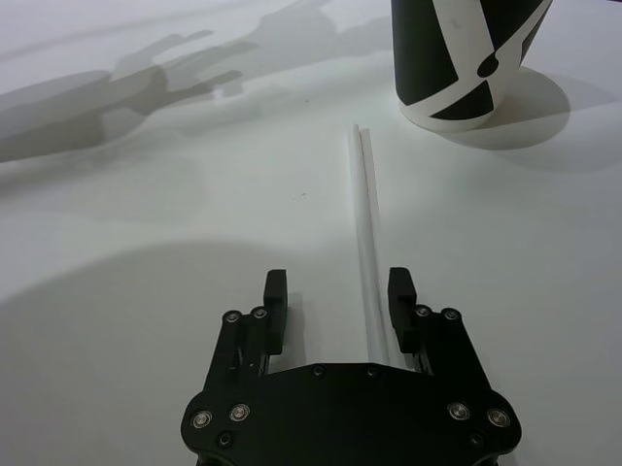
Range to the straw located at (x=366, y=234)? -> 20.3 cm
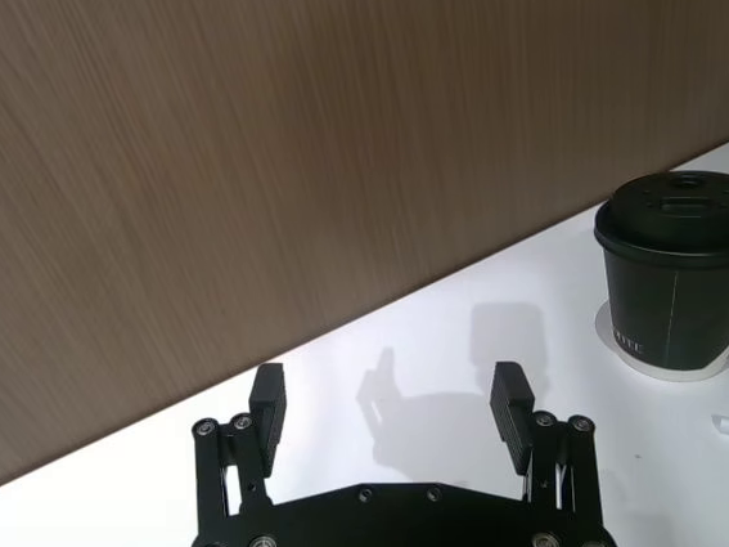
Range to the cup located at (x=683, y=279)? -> 25.4 cm
